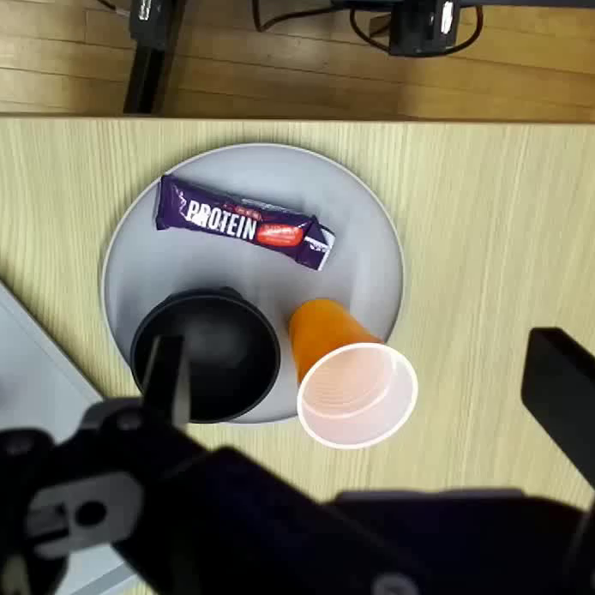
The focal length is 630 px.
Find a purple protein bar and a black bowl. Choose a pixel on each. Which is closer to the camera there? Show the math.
Purple protein bar: at (242, 223), depth ≈ 51.6 cm
Black bowl: at (220, 363), depth ≈ 56.9 cm
Comparison: 51.6 < 56.9
Answer: purple protein bar
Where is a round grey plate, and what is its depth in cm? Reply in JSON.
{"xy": [362, 216], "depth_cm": 53.7}
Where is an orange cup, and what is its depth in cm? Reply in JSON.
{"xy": [323, 327], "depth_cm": 51.6}
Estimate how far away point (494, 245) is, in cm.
55.6
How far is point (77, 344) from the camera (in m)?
0.564
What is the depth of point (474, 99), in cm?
130.2
